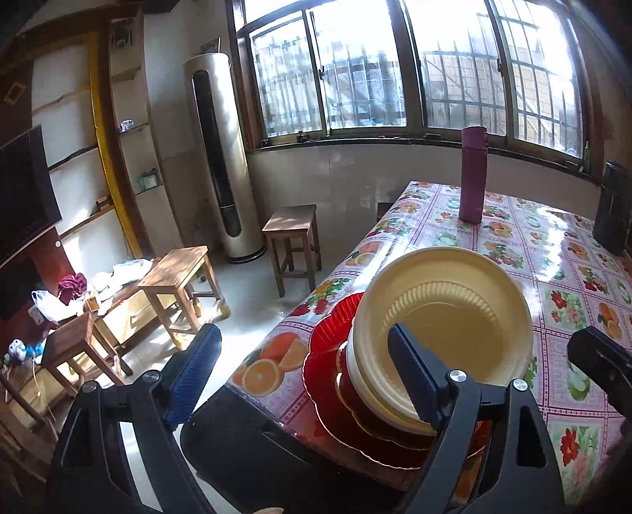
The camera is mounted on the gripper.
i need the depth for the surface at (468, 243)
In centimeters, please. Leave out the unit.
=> 39.0
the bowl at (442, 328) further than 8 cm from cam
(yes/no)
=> yes
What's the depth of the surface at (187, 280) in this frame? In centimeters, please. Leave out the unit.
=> 104.5
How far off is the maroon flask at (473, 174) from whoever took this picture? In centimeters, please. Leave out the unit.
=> 40.9
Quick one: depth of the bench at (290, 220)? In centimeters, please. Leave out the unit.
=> 137.3
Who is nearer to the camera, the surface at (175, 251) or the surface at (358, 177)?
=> surface at (175, 251)
